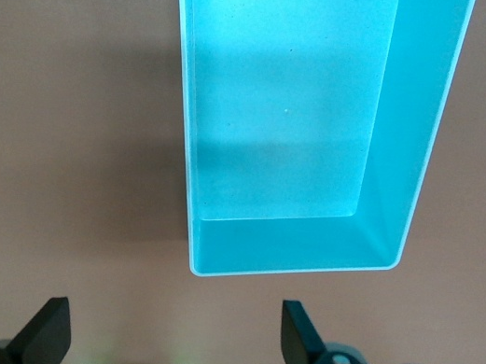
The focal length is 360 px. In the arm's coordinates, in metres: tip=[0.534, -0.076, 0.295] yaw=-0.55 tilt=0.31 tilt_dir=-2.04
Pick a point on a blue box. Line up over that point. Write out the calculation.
Blue box: at (424, 148)
Where the gripper would land: (183, 125)
Gap right in the image ≈ 0.238 m
Gap up in the image ≈ -0.001 m
Image right, in the arm's axes = (cos(yaw), sin(yaw)) = (cos(-0.55), sin(-0.55)) = (0.853, -0.523)
Image up, in the arm's axes = (-sin(yaw), cos(yaw)) = (0.523, 0.853)
Move = gap right · image right + gap up · image up = 0.238 · (0.853, -0.523) + (-0.001) · (0.523, 0.853) = (0.202, -0.125) m
New position = tip + move = (0.534, -0.076) + (0.202, -0.125) = (0.736, -0.201) m
Length of the move = √(0.202² + (-0.125)²) = 0.238 m
Lined up to begin with (within 0.02 m)? 0.238 ≥ 0.02, so no
